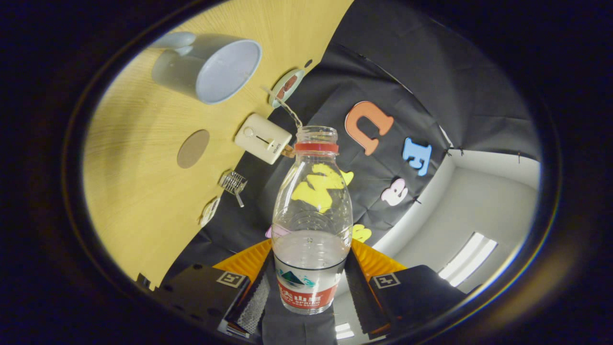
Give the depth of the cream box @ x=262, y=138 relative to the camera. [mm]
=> 430
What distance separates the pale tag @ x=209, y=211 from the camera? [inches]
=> 21.9
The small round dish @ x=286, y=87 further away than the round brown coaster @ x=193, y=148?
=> Yes.
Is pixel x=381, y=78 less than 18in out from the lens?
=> No.
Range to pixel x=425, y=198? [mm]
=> 1314
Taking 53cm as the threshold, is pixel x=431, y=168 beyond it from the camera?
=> Yes.
